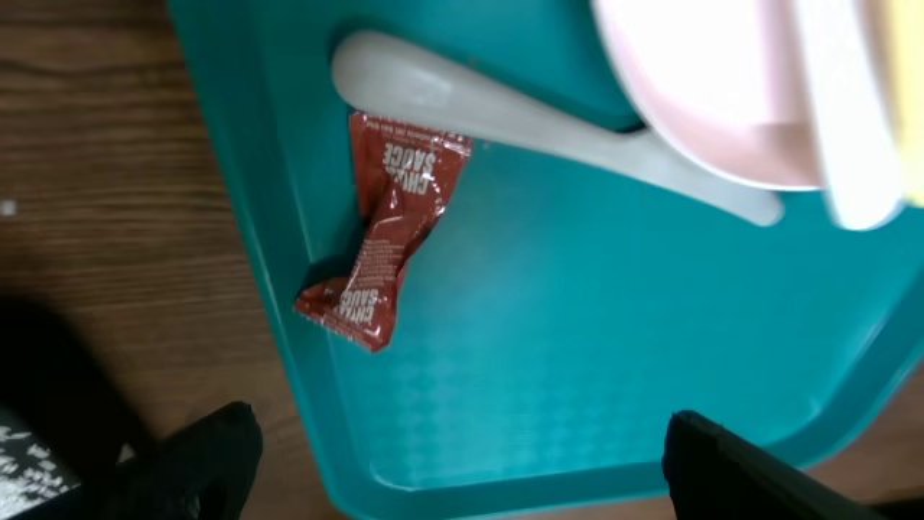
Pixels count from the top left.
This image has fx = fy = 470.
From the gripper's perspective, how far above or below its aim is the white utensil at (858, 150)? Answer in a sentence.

In the tool frame, the up-or-down offset from the tool line to the white utensil at (858, 150) is 1.6 inches up.

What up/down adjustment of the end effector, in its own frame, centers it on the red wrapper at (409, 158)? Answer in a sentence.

Viewed through the wrist-mounted camera, the red wrapper at (409, 158) is displaced vertically from the gripper's boresight by 1.4 inches up.

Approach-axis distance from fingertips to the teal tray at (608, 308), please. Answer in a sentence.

The along-axis distance from the fingertips to the teal tray at (608, 308) works out to 4.2 inches.

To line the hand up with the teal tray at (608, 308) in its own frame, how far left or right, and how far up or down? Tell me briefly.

Go 2.5 inches to the right and 1.5 inches down.

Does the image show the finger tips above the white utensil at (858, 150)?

No.

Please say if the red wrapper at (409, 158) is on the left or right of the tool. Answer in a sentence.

With the gripper as reference, the red wrapper at (409, 158) sits to the left.

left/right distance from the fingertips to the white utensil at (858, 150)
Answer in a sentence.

Taken left-right from the claw, the white utensil at (858, 150) is located 4.7 inches to the right.

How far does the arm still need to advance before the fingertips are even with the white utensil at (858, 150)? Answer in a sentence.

Along the gripper's pointing direction, the white utensil at (858, 150) lies ahead of the fingertips by 2.7 inches.

